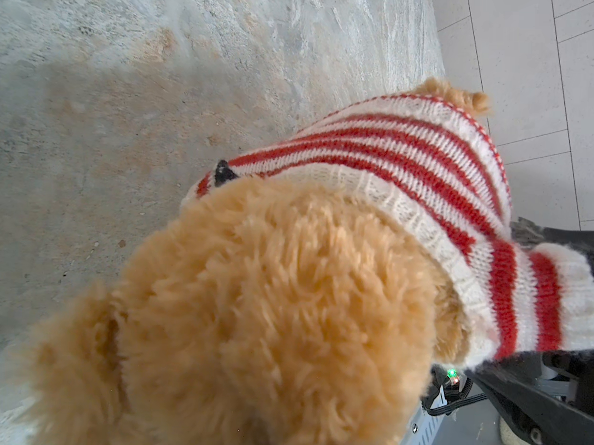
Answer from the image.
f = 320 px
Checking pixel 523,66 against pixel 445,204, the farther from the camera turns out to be pixel 523,66.
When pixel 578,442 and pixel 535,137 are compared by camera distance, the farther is pixel 535,137.
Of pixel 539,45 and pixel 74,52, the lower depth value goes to pixel 74,52.
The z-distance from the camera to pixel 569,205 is 56 cm.
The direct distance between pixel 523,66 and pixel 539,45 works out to 4 cm.
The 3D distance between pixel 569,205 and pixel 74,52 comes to 74 cm.
